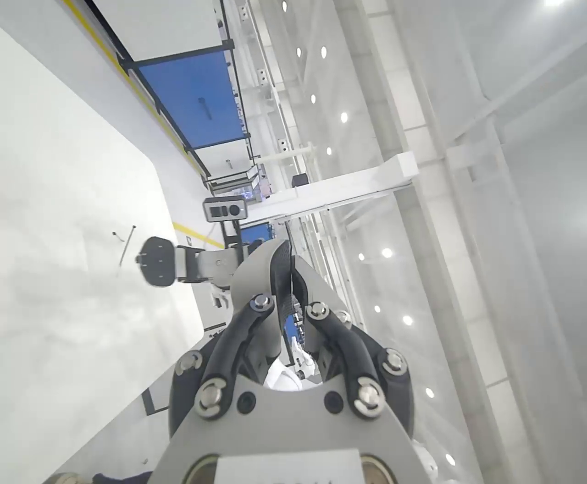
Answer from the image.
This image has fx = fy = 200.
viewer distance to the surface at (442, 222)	2.70 m
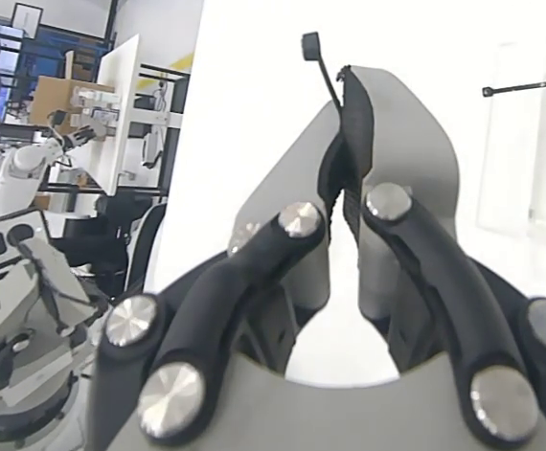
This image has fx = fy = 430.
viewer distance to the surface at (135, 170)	3.10 m
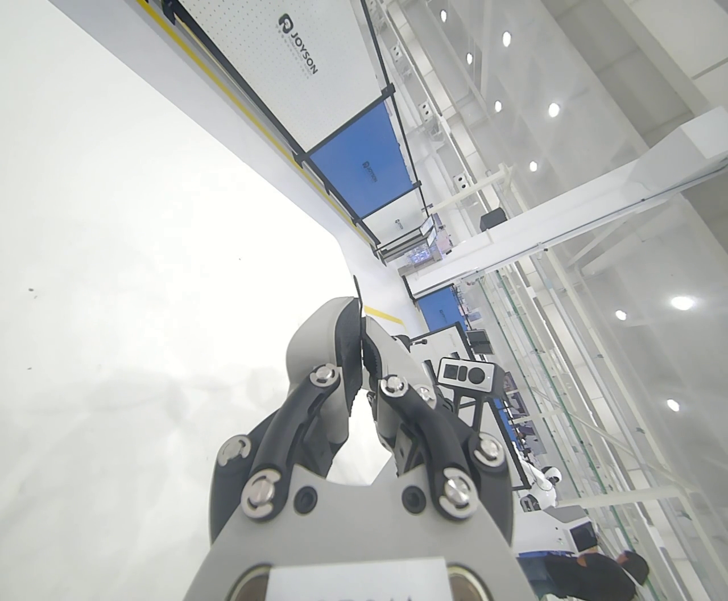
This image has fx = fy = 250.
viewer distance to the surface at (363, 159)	2.05 m
